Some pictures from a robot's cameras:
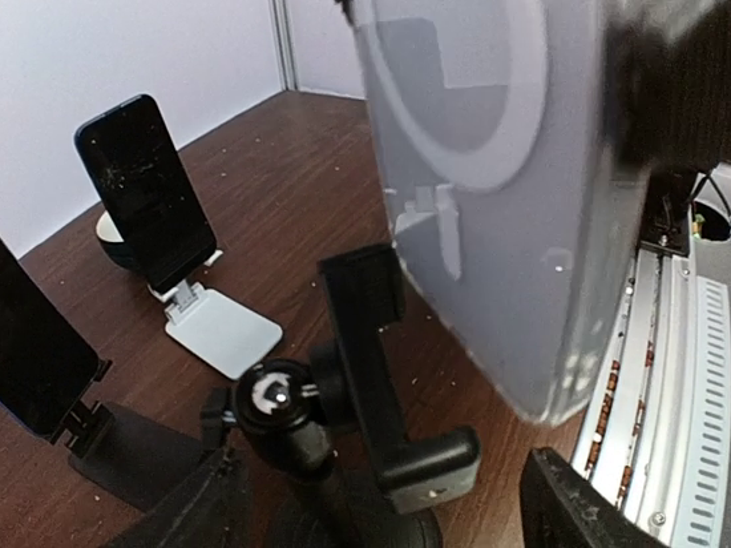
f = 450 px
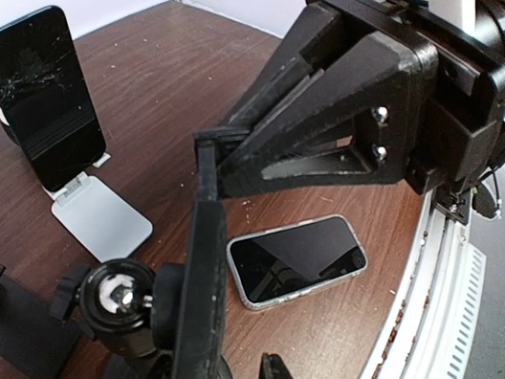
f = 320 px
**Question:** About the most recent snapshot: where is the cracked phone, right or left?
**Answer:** left

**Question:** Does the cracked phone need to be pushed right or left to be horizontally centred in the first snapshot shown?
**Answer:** right

